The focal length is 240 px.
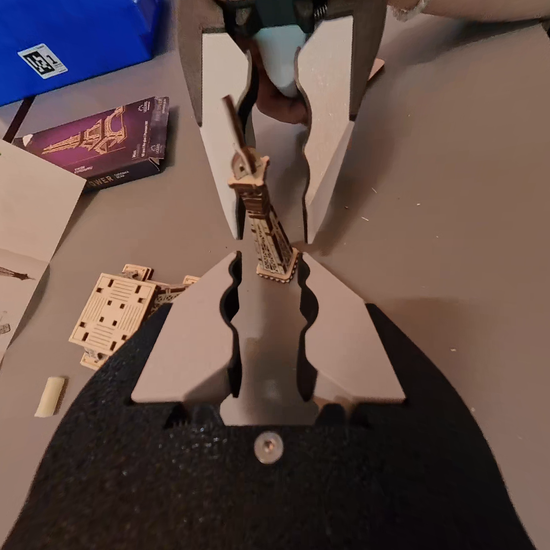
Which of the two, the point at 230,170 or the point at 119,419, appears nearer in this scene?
the point at 119,419

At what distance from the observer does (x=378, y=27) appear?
0.110 meters

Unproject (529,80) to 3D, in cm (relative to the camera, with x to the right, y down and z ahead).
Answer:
(20.2, -15.5, 20.1)

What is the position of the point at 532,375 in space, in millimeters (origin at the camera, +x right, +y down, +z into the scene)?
(138, 54, 132)

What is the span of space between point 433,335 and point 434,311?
1.5cm

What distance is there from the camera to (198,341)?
0.078m

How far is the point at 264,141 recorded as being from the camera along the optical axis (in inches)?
9.14

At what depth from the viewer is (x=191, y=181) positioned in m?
0.231

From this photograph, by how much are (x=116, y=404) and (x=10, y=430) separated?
0.208 m

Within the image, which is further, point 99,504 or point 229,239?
point 229,239

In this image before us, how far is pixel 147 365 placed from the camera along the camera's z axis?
0.070 metres

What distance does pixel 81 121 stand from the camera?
26.9cm

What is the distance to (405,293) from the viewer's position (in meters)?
0.159

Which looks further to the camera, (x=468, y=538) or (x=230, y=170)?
(x=230, y=170)

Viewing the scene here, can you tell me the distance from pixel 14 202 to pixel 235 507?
29.6 cm

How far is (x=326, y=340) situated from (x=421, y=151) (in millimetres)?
193

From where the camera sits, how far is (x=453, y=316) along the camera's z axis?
149mm

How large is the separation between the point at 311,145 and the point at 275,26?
6.6 cm

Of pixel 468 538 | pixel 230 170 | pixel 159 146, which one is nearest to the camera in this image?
pixel 468 538

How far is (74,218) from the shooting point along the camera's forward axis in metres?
0.241

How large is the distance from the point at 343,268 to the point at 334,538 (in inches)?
5.83

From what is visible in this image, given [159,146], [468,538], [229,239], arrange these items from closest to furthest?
[468,538], [229,239], [159,146]

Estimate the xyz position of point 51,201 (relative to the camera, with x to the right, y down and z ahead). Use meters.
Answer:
(-0.208, -0.068, 0.224)
